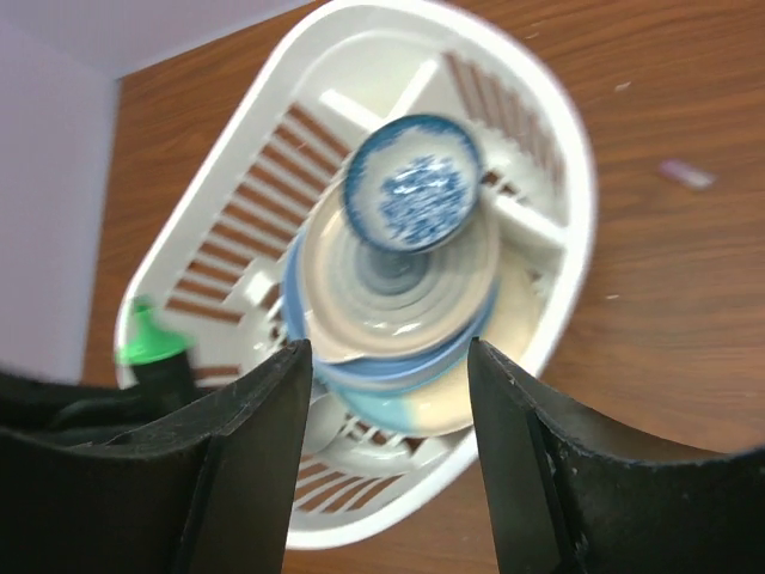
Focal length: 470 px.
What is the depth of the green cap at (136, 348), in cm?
18.3
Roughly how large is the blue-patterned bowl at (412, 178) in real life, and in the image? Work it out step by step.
Actual size ≈ 11.6 cm
Edge pixels: (360, 236), (465, 131)
Size in the image = √((465 - 360)² + (236 - 131)²) = 148 px
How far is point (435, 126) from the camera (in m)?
0.380
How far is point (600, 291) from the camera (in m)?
0.406
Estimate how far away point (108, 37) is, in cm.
70.6
